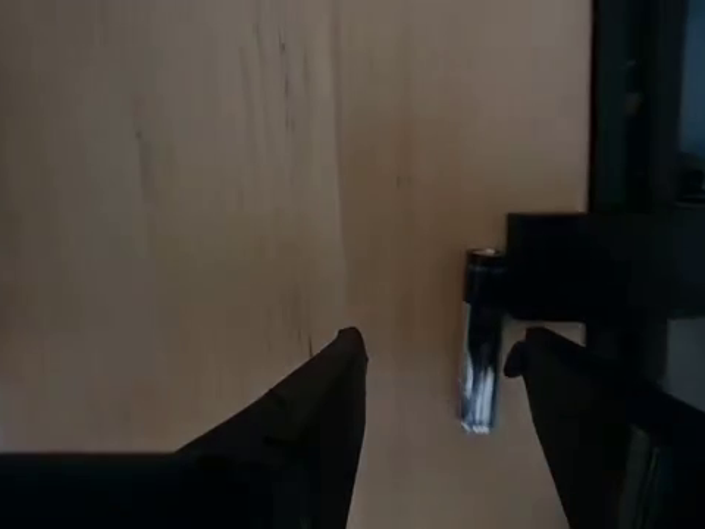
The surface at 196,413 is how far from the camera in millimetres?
126 mm
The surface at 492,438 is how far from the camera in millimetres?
121 mm
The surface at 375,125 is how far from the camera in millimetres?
109 mm
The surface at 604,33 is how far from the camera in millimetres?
101 mm
